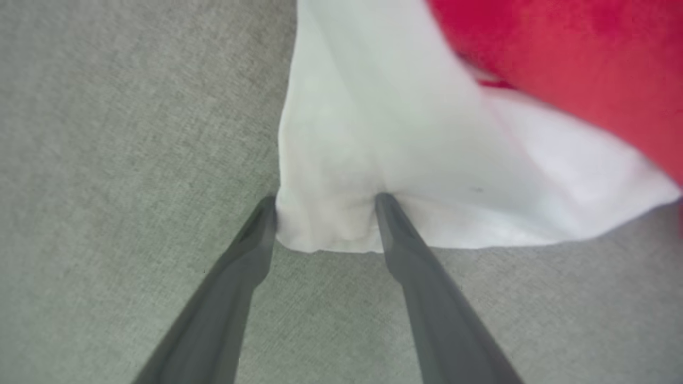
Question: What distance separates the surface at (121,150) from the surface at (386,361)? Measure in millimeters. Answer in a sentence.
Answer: As the crow flies, the surface at (121,150) to the surface at (386,361) is 132 millimeters.

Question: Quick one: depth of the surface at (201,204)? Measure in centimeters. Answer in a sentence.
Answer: Looking through the camera, the surface at (201,204) is about 9.2 centimeters away.

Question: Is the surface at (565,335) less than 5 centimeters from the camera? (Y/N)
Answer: N

